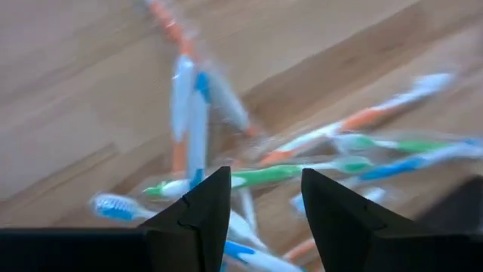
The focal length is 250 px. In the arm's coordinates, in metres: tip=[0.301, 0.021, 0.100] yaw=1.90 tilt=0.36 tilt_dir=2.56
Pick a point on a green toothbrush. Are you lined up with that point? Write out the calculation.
Green toothbrush: at (279, 174)
Going straight down, the gripper lands at: (224, 148)
Offset right in the picture ≈ 0.043 m
Offset up in the picture ≈ -0.022 m
Picture right, in the arm's axes = (cos(yaw), sin(yaw)) = (cos(1.90), sin(1.90)) = (-0.323, 0.946)
Picture up, in the arm's axes = (-sin(yaw), cos(yaw)) = (-0.946, -0.323)
Move = offset right × picture right + offset up × picture up = 0.043 × (-0.323, 0.946) + (-0.022) × (-0.946, -0.323) = (0.007, 0.048) m
New position = tip + move = (0.301, 0.021) + (0.007, 0.048) = (0.308, 0.069) m
Length of the move = √(0.007² + 0.048²) = 0.049 m
Lined up (within 0.02 m)? 0.049 ≥ 0.02, so no
